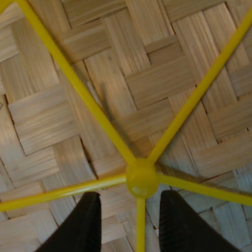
does the lid at pixel (44, 122) exceed 10cm in distance from the camera
True or false? -> true
is the spoke at pixel (140, 225) closer than 26cm to the camera
True or false? -> true
Find out if the spot at (36, 89) is farther than 33cm from the camera
True or false? -> false
How much is the distance from the lid at pixel (44, 122) to the spoke at pixel (140, 225), in cm? Leave out the unit. -> 6.8
How far off is the spot at (97, 86) from whoever took this picture, in cm? Leave out the unit. -> 14.7
Quick check: how far is the spot at (36, 89) from the spot at (164, 88), in cm? Leave out the unit. -> 6.0
